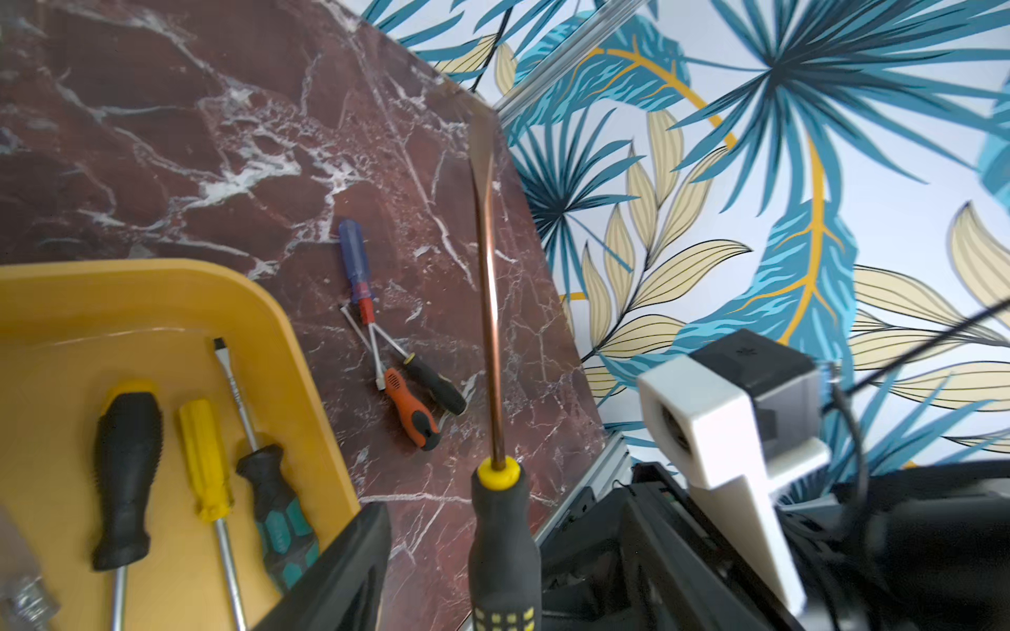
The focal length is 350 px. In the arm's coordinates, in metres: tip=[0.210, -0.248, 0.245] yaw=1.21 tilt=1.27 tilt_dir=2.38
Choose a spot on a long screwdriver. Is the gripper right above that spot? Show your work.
Long screwdriver: at (128, 441)
Where the gripper would land: (204, 546)
Gap right in the image ≈ -0.058 m
Gap up in the image ≈ 0.041 m
Image right, in the arm's axes = (cos(yaw), sin(yaw)) = (cos(1.21), sin(1.21)) = (0.353, 0.936)
Image up, in the arm's axes = (-sin(yaw), cos(yaw)) = (-0.936, 0.353)
Move = gap right · image right + gap up · image up = -0.058 · (0.353, 0.936) + 0.041 · (-0.936, 0.353) = (-0.059, -0.040) m
New position = tip + move = (0.210, -0.248) + (-0.059, -0.040) = (0.151, -0.288) m
Distance to move = √((-0.059)² + (-0.040)²) = 0.071 m
Lined up (within 0.02 m)? 0.071 ≥ 0.02, so no
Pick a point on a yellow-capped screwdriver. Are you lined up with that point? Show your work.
Yellow-capped screwdriver: at (201, 432)
Where the gripper would land: (204, 546)
Gap right in the image ≈ -0.029 m
Gap up in the image ≈ 0.054 m
Image right, in the arm's axes = (cos(yaw), sin(yaw)) = (cos(1.21), sin(1.21)) = (0.353, 0.936)
Image up, in the arm's axes = (-sin(yaw), cos(yaw)) = (-0.936, 0.353)
Move = gap right · image right + gap up · image up = -0.029 · (0.353, 0.936) + 0.054 · (-0.936, 0.353) = (-0.061, -0.008) m
New position = tip + move = (0.210, -0.248) + (-0.061, -0.008) = (0.149, -0.256) m
Distance to move = √((-0.061)² + (-0.008)²) = 0.062 m
Lined up (within 0.02 m)? 0.062 ≥ 0.02, so no
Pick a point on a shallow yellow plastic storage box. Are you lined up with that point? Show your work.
Shallow yellow plastic storage box: at (100, 323)
Where the gripper would land: (204, 546)
Gap right in the image ≈ -0.094 m
Gap up in the image ≈ 0.097 m
Image right, in the arm's axes = (cos(yaw), sin(yaw)) = (cos(1.21), sin(1.21)) = (0.353, 0.936)
Image up, in the arm's axes = (-sin(yaw), cos(yaw)) = (-0.936, 0.353)
Move = gap right · image right + gap up · image up = -0.094 · (0.353, 0.936) + 0.097 · (-0.936, 0.353) = (-0.124, -0.054) m
New position = tip + move = (0.210, -0.248) + (-0.124, -0.054) = (0.086, -0.302) m
Distance to move = √((-0.124)² + (-0.054)²) = 0.135 m
Lined up (within 0.02 m)? 0.135 ≥ 0.02, so no
